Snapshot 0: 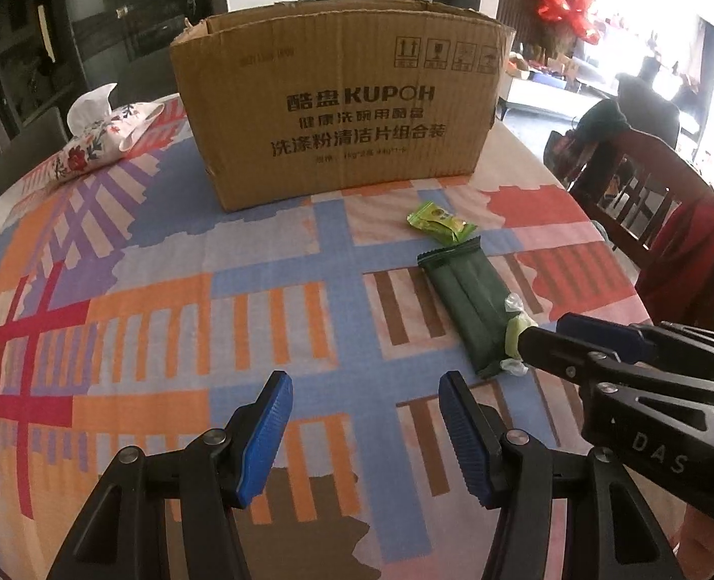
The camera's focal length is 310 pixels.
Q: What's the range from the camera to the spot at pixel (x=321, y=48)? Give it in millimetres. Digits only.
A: 143
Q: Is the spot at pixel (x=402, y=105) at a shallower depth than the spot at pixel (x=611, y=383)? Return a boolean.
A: false
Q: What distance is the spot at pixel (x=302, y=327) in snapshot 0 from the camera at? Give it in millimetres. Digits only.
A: 182
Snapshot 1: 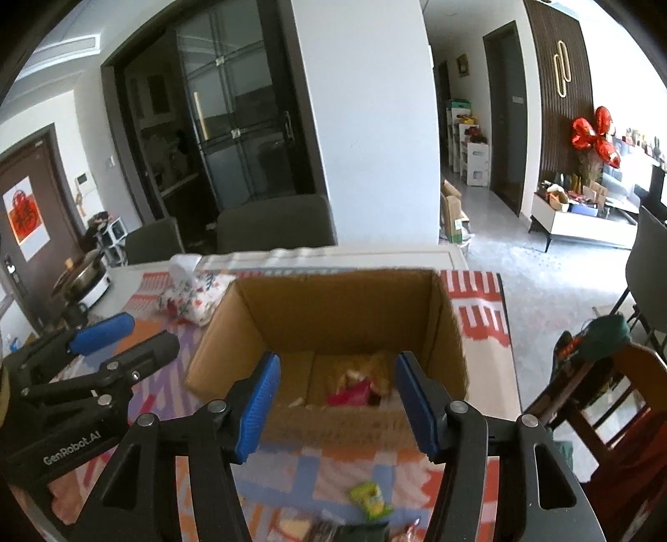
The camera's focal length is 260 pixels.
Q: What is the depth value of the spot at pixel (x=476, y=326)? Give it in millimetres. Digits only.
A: 361
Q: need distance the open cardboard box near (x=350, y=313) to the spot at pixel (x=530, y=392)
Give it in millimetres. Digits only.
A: 1147
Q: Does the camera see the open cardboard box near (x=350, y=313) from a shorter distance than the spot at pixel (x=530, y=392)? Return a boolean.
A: true
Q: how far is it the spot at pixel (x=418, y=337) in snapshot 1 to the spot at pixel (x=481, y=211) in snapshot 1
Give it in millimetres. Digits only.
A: 2549
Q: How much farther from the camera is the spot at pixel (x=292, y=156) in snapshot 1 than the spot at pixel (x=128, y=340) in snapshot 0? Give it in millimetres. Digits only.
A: 1101
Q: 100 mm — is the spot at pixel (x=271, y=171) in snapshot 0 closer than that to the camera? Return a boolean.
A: false
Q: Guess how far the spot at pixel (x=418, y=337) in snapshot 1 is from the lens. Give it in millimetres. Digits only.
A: 310
